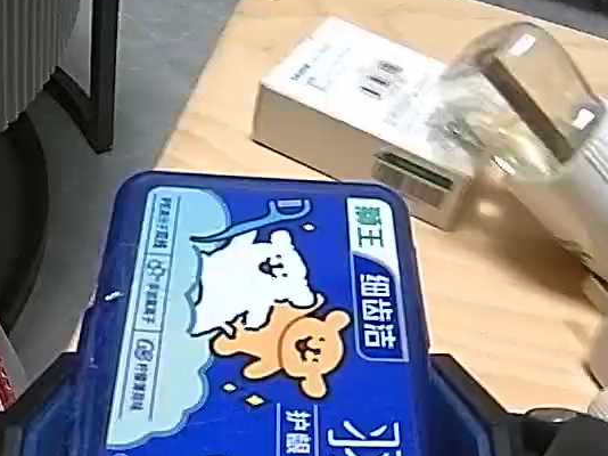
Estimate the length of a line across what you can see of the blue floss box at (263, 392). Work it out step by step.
Physical span ≈ 5.5 cm
Opposite edges: (75, 389), (428, 395)
Span in pixels = √((428 − 75)² + (395 − 389)²) = 353 px
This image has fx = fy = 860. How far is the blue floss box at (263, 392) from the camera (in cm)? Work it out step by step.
Distance from the camera = focal length × physical span ÷ span in pixels = 860 × 5.5 ÷ 353 = 13.4 cm
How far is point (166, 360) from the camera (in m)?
0.132
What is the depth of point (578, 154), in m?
0.243
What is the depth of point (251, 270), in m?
0.148
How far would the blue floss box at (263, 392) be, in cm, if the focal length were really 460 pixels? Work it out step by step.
Distance from the camera = focal length × physical span ÷ span in pixels = 460 × 5.5 ÷ 353 = 7.2 cm
